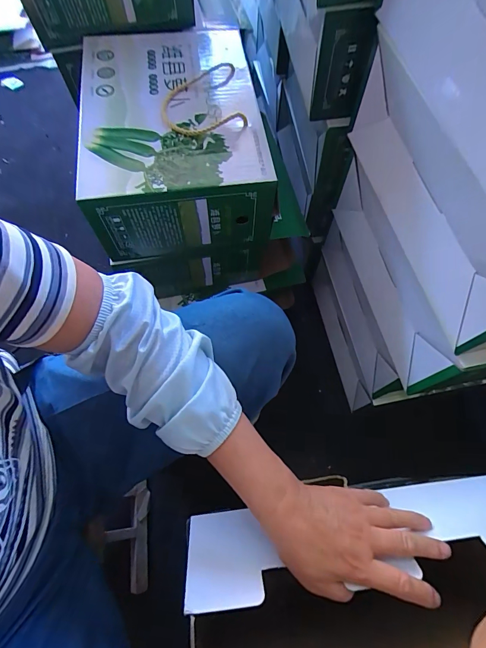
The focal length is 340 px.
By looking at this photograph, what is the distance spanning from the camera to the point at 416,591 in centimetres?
28.3

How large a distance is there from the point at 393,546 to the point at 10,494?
0.319 meters

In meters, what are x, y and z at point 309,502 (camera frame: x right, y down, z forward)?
(0.061, 0.161, 0.312)

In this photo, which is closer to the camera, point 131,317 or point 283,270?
point 131,317

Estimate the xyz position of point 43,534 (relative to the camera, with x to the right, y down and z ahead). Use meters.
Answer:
(-0.204, 0.214, 0.352)

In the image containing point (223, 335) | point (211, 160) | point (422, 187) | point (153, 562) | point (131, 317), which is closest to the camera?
point (131, 317)

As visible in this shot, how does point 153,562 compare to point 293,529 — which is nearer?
point 293,529

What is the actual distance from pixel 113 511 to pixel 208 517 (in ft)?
1.137

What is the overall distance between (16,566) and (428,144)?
574 millimetres

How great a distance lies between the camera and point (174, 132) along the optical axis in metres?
0.474

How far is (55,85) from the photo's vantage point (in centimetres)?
109.8

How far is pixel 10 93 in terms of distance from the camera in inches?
43.53

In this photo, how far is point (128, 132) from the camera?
46.9cm

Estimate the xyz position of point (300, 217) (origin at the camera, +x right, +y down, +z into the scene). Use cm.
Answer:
(10.8, -19.9, 64.5)

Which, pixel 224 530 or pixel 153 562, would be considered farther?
pixel 153 562

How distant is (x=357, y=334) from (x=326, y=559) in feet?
1.430

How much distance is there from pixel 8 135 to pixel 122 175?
34.90 inches

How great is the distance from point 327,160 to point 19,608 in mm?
722

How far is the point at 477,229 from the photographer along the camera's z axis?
315mm

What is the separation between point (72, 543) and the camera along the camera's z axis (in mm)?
408

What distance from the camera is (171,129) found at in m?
0.477

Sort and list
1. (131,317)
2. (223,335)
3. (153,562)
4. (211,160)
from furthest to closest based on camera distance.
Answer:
(153,562) > (211,160) > (223,335) > (131,317)

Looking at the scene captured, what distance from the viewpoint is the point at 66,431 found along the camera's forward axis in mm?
405
